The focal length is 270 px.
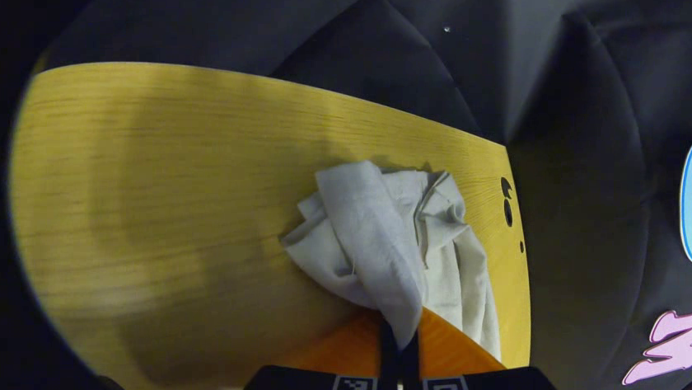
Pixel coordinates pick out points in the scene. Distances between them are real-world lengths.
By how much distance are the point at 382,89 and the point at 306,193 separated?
55.4 cm

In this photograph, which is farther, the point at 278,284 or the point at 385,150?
the point at 385,150

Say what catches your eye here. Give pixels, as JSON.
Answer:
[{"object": "wooden table", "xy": [164, 170]}]

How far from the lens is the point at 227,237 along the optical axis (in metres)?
0.104

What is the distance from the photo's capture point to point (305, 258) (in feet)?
0.387

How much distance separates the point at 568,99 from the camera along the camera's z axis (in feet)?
1.234

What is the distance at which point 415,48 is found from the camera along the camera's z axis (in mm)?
489

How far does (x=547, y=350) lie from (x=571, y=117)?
0.742m

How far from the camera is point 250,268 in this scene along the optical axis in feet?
0.352

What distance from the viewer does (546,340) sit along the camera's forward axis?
483 mm

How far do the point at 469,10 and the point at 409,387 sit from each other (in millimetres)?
635

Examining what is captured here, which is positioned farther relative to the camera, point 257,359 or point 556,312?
point 556,312

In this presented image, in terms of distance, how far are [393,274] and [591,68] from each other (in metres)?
0.597

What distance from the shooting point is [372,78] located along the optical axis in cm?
57.5

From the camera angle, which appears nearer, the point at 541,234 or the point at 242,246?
the point at 242,246

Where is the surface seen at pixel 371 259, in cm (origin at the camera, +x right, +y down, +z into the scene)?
(1.1, 3.3, 11.7)

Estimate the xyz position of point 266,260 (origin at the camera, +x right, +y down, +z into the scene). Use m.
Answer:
(-0.037, 0.033, 0.113)

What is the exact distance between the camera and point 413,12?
1.373 feet
